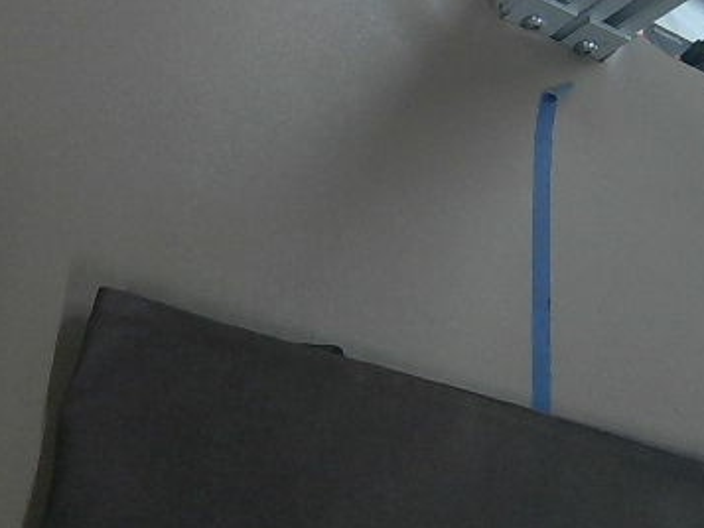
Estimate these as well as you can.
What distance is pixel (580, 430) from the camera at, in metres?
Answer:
~0.38m
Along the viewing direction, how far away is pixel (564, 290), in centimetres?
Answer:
~40cm
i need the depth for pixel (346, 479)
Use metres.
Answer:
~0.32m
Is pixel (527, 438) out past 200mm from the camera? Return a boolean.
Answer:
true
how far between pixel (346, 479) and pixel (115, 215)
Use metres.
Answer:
~0.12m
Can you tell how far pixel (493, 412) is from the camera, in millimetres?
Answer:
~363mm
